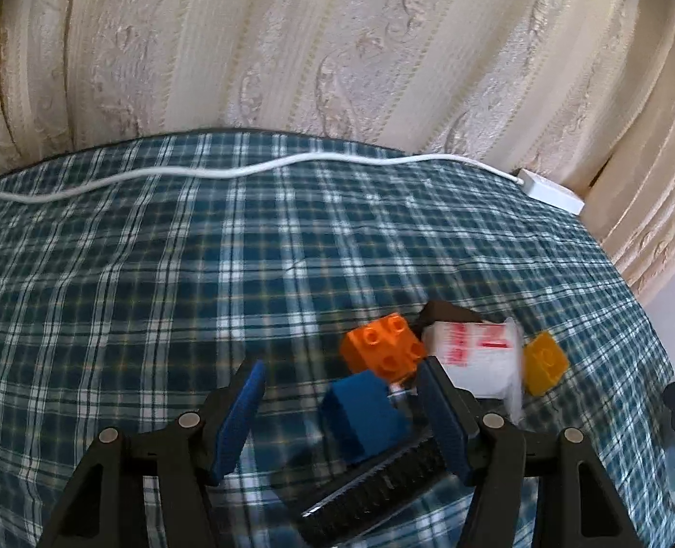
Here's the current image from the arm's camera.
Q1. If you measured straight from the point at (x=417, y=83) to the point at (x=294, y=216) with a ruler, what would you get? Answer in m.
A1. 0.207

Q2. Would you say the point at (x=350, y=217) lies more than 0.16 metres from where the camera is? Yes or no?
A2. Yes

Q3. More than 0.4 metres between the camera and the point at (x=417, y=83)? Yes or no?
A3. No

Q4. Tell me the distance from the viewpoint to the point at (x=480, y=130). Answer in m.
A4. 0.317

